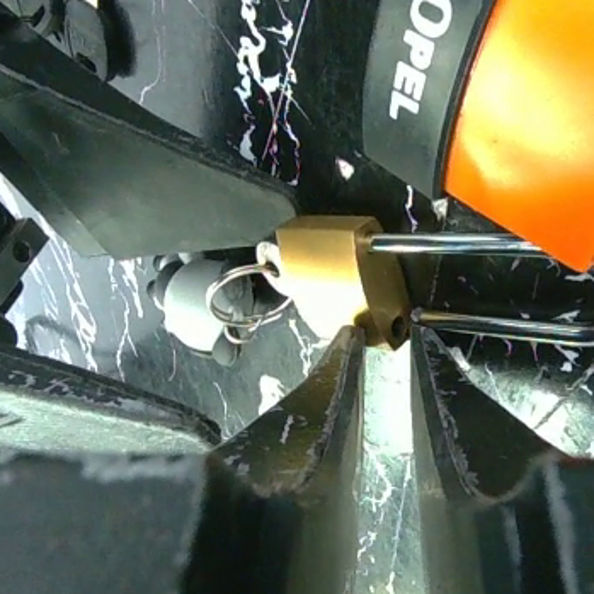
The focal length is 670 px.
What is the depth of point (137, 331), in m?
0.281
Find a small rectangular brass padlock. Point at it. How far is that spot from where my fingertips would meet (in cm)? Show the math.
Where the fingertips would meet: at (388, 332), depth: about 14.9 cm
Small rectangular brass padlock: at (342, 285), depth: about 14.1 cm
Ahead = object depth - fingertip depth = 14.1 - 14.9 = -0.8 cm
Right of the fingertips: about -1.0 cm
Down from the fingertips: about -1.1 cm
Total distance = sqrt(ahead^2 + right^2 + down^2) = sqrt((-0.8)^2 + (-1.0)^2 + (-1.1)^2) = 1.7 cm
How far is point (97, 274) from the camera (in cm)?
28.7
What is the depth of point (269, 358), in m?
0.207
